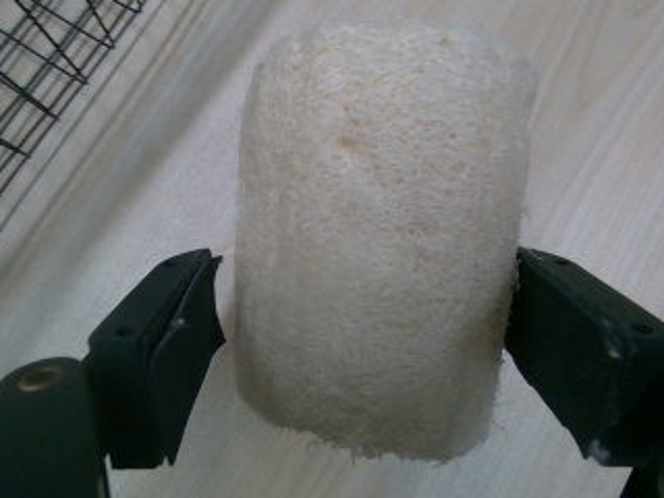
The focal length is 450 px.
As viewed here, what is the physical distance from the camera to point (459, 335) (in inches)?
2.90

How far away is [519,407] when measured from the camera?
0.14 meters

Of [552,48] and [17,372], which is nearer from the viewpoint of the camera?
[17,372]

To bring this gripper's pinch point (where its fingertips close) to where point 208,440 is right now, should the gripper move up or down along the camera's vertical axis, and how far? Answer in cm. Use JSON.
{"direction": "down", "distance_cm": 4.8}

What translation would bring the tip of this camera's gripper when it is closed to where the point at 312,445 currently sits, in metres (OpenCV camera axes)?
(-0.012, 0.051, 0.021)

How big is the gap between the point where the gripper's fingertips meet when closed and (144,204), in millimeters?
67

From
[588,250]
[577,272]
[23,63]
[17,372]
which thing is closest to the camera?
[17,372]

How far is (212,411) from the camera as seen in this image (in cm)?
13.0

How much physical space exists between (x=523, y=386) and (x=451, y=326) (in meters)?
0.09

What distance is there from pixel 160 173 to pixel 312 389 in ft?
0.29

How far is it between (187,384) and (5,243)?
0.276 feet

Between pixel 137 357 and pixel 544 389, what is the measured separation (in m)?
0.07

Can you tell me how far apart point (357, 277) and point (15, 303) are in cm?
10.8

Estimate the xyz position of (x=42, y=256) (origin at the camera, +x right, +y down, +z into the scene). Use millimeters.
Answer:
(-83, 2, 125)

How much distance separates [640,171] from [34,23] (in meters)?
0.20

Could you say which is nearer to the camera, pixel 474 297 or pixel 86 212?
pixel 474 297

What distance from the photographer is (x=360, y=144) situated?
0.07 metres

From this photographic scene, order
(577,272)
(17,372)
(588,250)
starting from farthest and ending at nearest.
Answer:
(588,250)
(577,272)
(17,372)

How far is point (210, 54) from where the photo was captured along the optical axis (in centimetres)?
13.6

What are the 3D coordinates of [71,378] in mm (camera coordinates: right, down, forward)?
(-37, 18, 62)

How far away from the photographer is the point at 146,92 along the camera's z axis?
13.2cm

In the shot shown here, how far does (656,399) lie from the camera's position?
6.7 cm

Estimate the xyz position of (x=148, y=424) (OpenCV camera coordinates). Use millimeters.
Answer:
(-27, 26, 66)

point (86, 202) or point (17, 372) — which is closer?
point (17, 372)

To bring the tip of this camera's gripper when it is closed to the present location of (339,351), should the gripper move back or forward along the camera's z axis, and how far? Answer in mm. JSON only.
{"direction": "back", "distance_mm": 41}

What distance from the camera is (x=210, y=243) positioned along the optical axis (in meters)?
0.13

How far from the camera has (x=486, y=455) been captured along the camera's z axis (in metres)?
0.14
